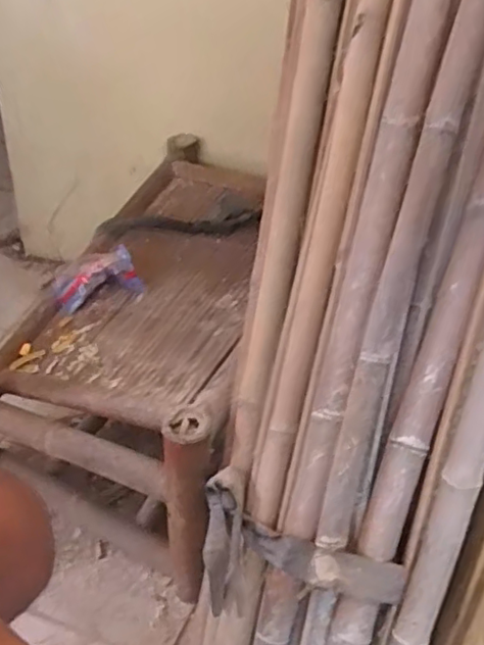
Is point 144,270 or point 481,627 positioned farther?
point 144,270

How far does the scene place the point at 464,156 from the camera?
66.8 centimetres

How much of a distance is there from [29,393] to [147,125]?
89.4 cm

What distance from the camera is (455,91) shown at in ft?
2.173

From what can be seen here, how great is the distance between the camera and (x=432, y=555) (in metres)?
0.651

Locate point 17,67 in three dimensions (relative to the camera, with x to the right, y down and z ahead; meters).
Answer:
(-0.518, -0.573, 1.477)

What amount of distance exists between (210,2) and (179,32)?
0.094m

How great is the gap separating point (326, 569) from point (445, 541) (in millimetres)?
129

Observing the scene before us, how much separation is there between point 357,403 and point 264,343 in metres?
0.149

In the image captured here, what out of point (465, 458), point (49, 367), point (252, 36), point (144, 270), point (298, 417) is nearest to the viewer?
point (465, 458)

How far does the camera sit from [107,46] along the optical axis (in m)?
1.504

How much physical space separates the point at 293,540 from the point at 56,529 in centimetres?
57.0

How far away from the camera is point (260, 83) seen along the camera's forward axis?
1.723 metres

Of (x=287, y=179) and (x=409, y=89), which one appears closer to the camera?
(x=409, y=89)

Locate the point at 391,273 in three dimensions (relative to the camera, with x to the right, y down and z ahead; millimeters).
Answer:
(147, -45, 678)

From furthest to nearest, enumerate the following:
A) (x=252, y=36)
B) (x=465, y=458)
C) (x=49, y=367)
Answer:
(x=252, y=36) > (x=49, y=367) > (x=465, y=458)

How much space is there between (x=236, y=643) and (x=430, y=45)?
2.210ft

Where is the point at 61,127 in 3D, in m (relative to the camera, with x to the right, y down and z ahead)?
(-0.450, -0.472, 1.589)

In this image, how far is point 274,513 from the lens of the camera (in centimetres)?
72.5

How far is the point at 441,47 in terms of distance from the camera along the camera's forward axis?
65.3 cm

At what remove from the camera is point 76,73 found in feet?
5.022

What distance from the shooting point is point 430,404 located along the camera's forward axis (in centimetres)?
69.0
